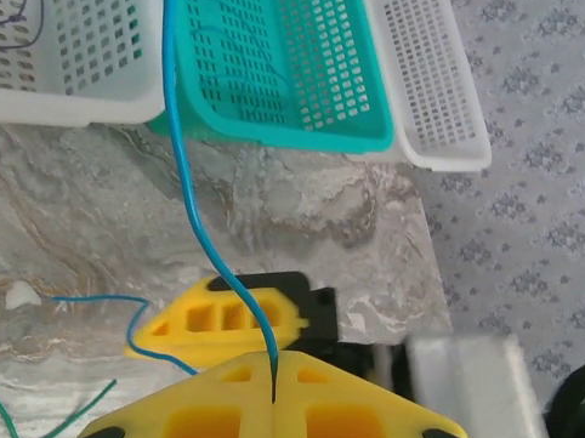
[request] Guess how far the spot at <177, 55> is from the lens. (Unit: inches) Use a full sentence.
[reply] From the lens, the spot at <177, 55> is about 12 inches away.
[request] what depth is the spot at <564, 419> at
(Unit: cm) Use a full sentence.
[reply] The distance from the camera to the spot at <564, 419> is 18 centimeters.
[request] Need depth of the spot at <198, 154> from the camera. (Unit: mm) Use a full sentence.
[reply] The distance between the lens and the spot at <198, 154> is 432 millimeters.
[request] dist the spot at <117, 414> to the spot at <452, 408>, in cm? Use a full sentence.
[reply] The direct distance between the spot at <117, 414> and the spot at <452, 408> works out to 7 centimeters.
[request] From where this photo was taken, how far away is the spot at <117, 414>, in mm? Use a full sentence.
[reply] The spot at <117, 414> appears at a camera distance of 67 millimeters.
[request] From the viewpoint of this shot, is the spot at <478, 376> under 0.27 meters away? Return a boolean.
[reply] true
